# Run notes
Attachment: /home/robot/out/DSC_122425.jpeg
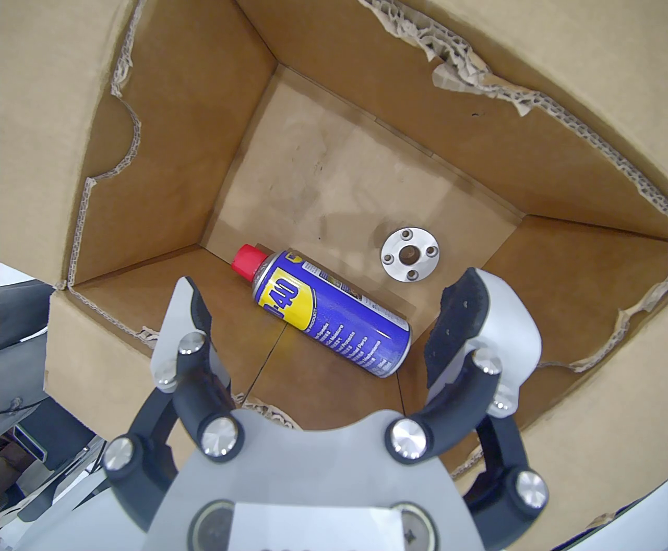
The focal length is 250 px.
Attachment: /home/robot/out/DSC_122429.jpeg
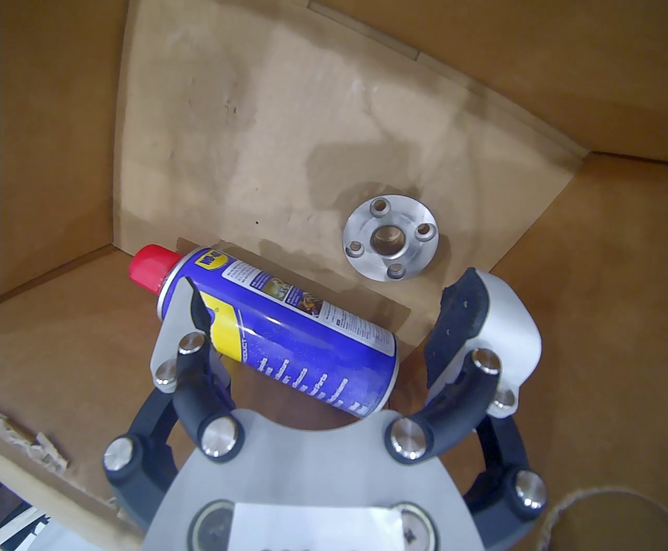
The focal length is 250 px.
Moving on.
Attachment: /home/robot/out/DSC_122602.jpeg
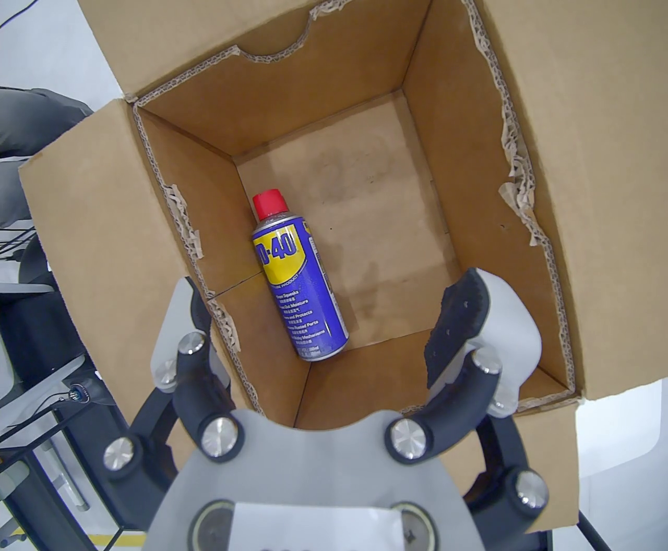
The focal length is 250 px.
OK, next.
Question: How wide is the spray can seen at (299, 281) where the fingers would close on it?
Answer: 6.1 centimeters

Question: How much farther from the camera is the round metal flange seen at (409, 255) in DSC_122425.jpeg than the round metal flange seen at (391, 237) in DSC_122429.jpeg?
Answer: 9.6 centimeters

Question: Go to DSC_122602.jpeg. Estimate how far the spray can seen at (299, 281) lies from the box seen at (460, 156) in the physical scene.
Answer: 18.9 centimeters

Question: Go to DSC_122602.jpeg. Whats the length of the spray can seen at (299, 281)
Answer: 19.2 centimeters

